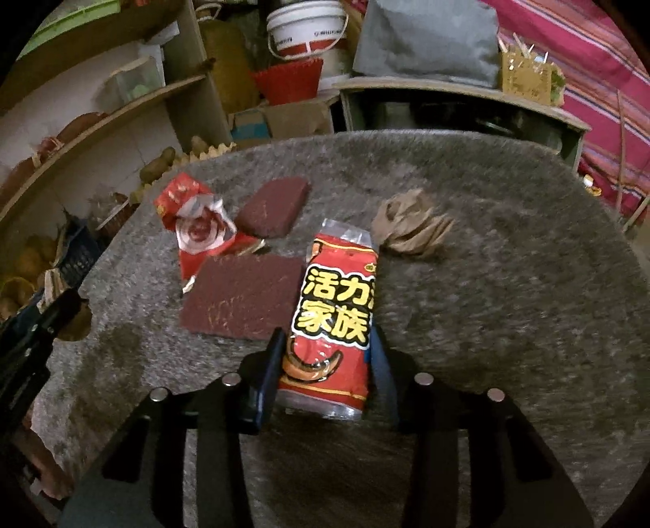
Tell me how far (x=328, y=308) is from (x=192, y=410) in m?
0.078

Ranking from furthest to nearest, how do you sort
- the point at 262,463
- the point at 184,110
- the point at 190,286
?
the point at 184,110, the point at 190,286, the point at 262,463

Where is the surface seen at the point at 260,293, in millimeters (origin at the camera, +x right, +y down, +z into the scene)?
(-42, 17, 155)

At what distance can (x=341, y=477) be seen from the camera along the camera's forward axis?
0.277ft

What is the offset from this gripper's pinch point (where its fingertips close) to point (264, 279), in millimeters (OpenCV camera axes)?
(-42, -28, 33)

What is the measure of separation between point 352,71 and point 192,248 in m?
0.904

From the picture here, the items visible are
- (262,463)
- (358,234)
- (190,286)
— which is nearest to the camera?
(262,463)

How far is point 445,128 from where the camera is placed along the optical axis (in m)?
0.687

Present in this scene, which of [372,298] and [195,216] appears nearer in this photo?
[372,298]

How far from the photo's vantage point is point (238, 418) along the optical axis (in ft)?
0.206

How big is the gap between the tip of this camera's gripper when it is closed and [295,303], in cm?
3.1

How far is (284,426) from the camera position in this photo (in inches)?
4.24

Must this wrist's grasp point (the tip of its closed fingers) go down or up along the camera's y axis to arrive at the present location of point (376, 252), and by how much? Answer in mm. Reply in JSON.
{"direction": "up", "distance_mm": 45}

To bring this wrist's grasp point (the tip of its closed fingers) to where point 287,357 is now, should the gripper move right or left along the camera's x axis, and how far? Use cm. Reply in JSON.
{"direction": "left", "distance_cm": 1.8}

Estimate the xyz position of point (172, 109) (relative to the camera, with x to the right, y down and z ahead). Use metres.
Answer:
(-0.542, -0.559, 0.631)

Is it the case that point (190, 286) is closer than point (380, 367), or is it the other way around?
point (380, 367)

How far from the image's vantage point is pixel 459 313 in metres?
0.130

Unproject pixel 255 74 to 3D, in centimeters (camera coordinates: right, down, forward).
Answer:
(-20.7, -56.9, 55.8)

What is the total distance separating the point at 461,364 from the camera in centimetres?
11.0

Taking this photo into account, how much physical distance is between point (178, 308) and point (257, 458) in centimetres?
13.2

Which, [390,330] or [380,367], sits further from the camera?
[390,330]

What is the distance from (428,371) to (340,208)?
0.155 meters

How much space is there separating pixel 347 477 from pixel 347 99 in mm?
774

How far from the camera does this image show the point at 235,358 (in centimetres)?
14.0

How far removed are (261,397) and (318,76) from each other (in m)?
0.805

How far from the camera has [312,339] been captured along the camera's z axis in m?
0.111

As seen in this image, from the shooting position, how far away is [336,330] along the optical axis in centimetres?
11.5
